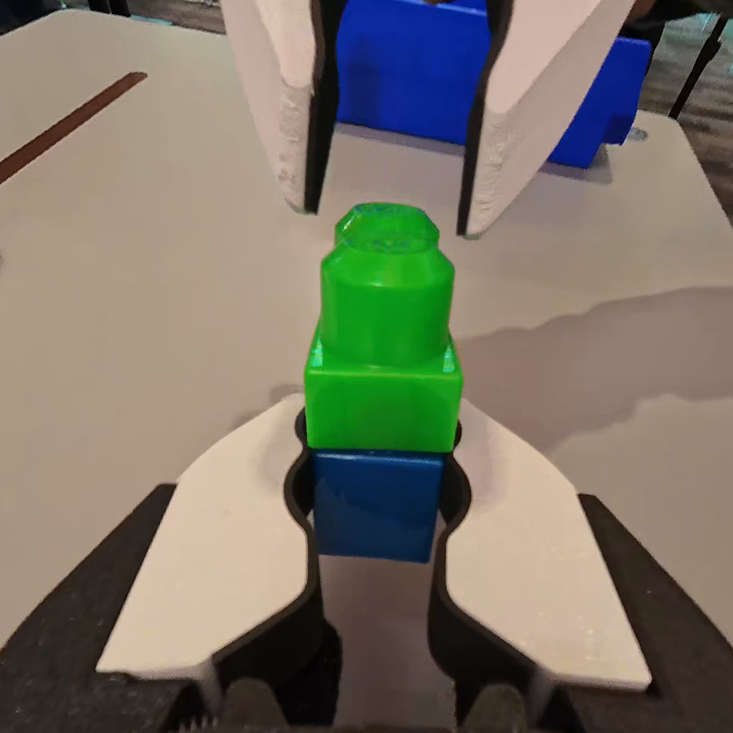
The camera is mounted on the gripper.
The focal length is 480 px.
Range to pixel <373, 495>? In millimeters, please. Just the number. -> 108
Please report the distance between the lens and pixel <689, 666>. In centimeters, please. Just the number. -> 5.7
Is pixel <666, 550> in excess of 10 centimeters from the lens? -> yes
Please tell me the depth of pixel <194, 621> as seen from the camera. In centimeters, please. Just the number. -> 6.3
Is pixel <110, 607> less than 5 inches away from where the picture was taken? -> yes
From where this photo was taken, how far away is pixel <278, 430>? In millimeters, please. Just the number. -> 108
